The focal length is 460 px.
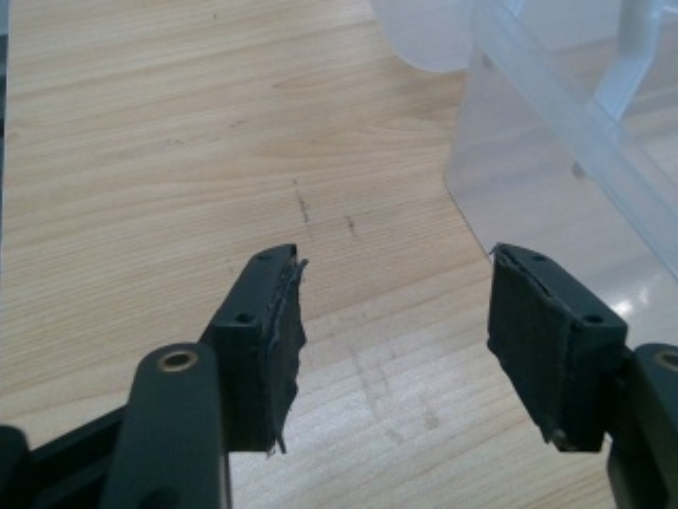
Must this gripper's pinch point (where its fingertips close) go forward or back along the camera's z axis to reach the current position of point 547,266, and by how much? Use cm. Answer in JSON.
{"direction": "back", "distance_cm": 2.4}

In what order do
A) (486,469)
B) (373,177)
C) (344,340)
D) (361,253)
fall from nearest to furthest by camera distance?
1. (486,469)
2. (344,340)
3. (361,253)
4. (373,177)

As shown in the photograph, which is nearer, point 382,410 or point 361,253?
point 382,410

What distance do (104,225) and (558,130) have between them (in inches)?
8.41

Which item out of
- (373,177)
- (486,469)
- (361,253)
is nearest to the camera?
(486,469)

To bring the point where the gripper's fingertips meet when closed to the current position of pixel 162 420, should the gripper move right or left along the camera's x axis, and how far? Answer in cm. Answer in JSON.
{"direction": "left", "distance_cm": 3.4}

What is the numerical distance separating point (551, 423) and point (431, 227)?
0.163 meters

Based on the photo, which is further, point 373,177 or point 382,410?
point 373,177

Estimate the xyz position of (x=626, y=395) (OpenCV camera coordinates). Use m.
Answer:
(0.043, 0.021, 0.068)

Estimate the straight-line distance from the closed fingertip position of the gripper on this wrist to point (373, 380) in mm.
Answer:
93

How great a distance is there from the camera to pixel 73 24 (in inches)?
12.99

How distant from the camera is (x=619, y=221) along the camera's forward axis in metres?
0.141

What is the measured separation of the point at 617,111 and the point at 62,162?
0.889 feet

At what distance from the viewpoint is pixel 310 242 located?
0.758 feet

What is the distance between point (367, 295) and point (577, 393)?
0.144 metres

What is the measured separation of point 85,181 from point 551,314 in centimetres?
25.4

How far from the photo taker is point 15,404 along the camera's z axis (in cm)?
19.2

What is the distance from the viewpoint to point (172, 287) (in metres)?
0.219

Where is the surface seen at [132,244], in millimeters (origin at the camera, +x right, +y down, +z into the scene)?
(-103, -5, 232)

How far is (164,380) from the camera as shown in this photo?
0.066 metres

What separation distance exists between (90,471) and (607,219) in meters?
0.151

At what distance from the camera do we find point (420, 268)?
0.222m

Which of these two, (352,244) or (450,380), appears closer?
(450,380)

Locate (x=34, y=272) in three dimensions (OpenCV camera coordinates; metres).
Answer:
(-0.147, 0.009, 0.225)

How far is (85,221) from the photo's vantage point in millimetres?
239

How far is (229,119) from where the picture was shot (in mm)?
278

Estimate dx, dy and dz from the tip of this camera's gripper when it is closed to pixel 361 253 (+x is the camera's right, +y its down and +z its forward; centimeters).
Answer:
(-0.1, -0.8, 11.4)
